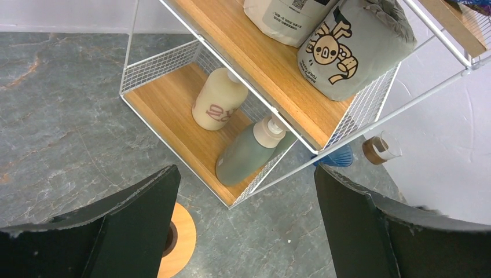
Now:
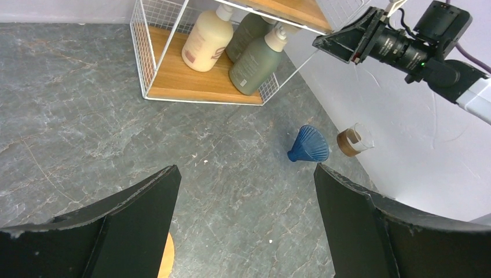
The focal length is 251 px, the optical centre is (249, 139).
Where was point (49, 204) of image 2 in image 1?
[94, 184]
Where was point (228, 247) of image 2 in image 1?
[247, 242]
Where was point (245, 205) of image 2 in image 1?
[265, 203]
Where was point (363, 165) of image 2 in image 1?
[392, 176]
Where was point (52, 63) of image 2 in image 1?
[104, 66]
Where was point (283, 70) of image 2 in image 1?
hidden
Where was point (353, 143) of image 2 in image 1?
[380, 151]
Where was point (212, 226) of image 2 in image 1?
[233, 220]
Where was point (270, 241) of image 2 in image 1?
[289, 241]
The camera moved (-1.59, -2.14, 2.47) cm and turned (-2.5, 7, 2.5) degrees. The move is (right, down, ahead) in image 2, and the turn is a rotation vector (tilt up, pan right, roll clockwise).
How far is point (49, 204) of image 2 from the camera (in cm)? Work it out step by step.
Match in image 1: (94, 184)
Lens distortion: small
Corrected for the turn = (94, 184) rotated by (2.5, -7, -2.5) degrees = (52, 184)
Shift in y = 184 - 204 = -20 px
Pixels from centre = 184 - 139 = 45 px
Depth = (focal length × move down - pixels from centre × move ahead) / shift = (251 × (-2.14) - 45 × 2.47) / (-20) = (-537.14 - 111.15) / (-20) = -648.29 / (-20) = 32.4 cm
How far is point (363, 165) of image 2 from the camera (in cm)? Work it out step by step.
Match in image 1: (392, 176)
Lens distortion: small
Corrected for the turn = (392, 176) rotated by (2.5, -7, -2.5) degrees = (354, 158)
Shift in x = 354 - 363 = -9 px, too small to triangulate
Depth ≈ 81.9 cm
